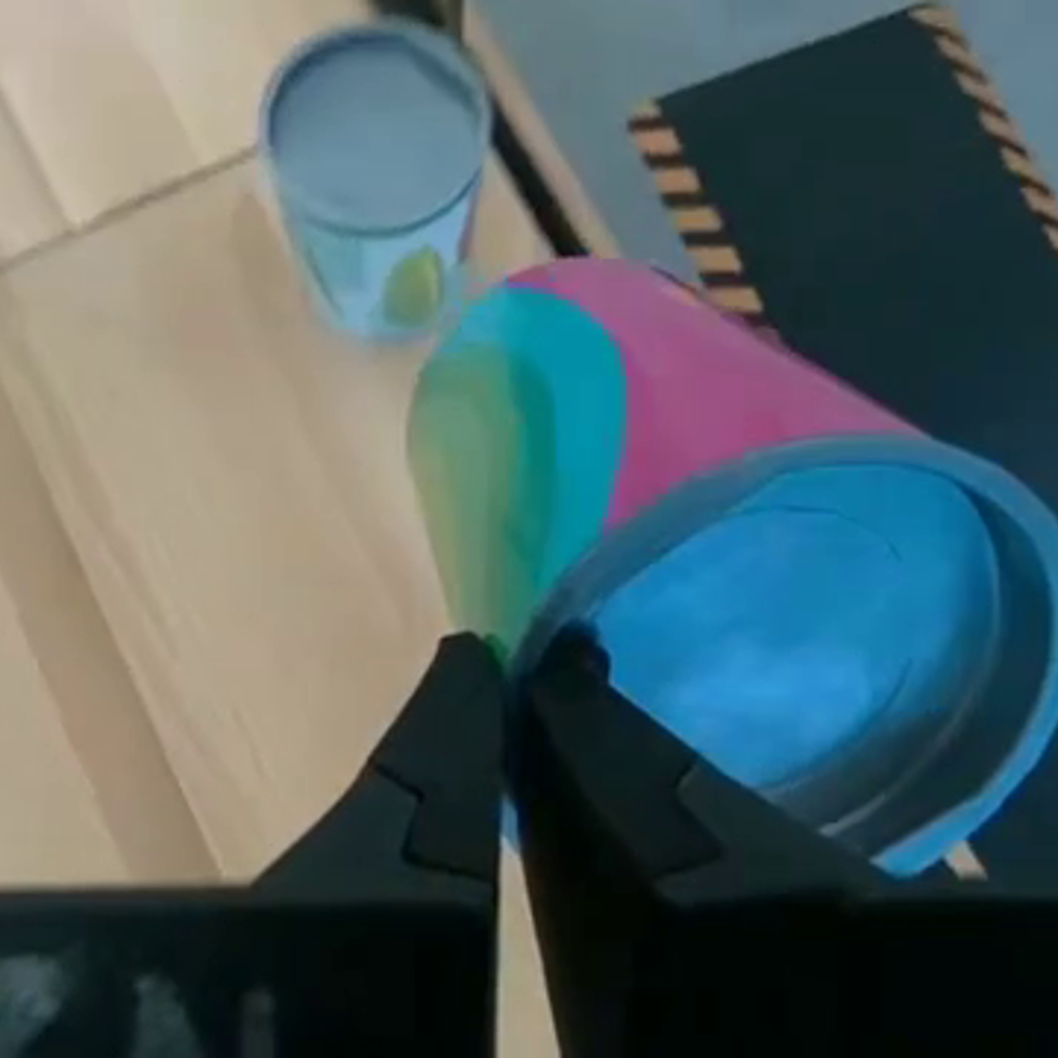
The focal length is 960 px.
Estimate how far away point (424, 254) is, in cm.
28.1
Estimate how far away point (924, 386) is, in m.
1.251
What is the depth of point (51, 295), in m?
0.346
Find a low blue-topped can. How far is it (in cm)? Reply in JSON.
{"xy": [377, 107], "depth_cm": 26.9}
